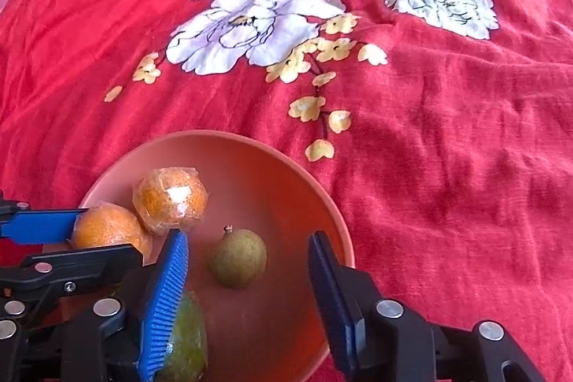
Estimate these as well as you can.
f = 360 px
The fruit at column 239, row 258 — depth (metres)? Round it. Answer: Somewhere near 0.15 m.
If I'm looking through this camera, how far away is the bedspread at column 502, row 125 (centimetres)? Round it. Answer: The camera is 16 cm from the bedspread at column 502, row 125.
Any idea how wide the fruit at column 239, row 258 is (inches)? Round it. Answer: It measures about 1 in.
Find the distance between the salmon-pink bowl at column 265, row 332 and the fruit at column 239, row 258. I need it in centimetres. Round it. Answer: Around 3 cm, point to point.
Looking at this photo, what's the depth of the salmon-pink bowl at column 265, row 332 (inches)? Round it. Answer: Somewhere near 5 in.
